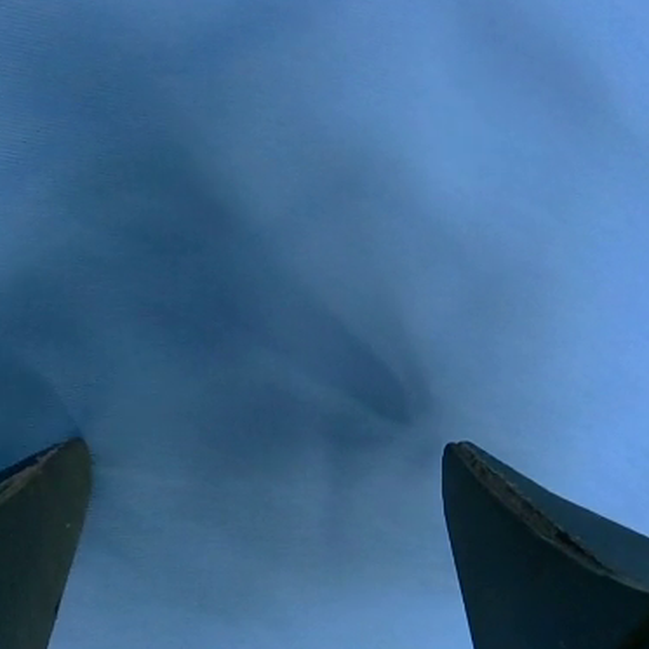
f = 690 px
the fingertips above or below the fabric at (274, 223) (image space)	below
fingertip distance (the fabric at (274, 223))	2 inches
